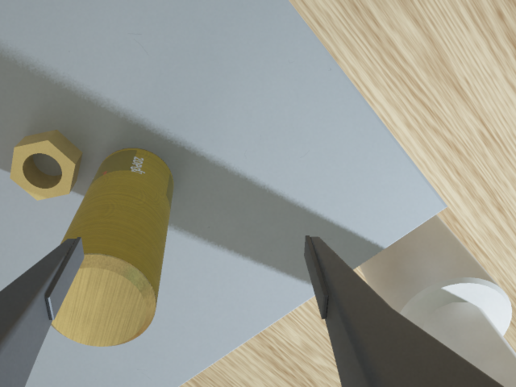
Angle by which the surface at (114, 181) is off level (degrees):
90°
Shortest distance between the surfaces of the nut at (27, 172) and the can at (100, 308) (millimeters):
13 millimeters
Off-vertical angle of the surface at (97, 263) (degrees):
45°
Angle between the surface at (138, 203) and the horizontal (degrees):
90°
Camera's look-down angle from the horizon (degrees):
63°
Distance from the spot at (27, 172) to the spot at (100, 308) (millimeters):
139 millimeters
